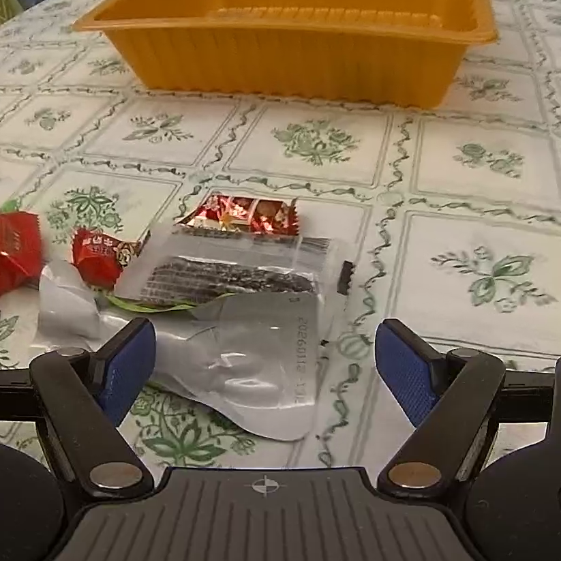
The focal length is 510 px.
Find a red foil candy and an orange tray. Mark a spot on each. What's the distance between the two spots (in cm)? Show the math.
Red foil candy: pixel (246, 213), depth ≈ 22.1 cm
Orange tray: pixel (300, 69), depth ≈ 30.6 cm
Gap in the image plane ≈ 9.2 cm
Depth gap = 30.6 − 22.1 = 8.5 cm
Total distance = √(gap in the image plane² + depth gap²) = √(9.2² + 8.5²) = 12.5 cm
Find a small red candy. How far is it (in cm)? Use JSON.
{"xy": [103, 257], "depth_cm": 20.7}
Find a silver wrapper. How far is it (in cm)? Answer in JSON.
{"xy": [253, 369], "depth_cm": 16.8}
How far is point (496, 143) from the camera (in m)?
0.27
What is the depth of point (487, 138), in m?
0.27
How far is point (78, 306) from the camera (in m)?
0.17
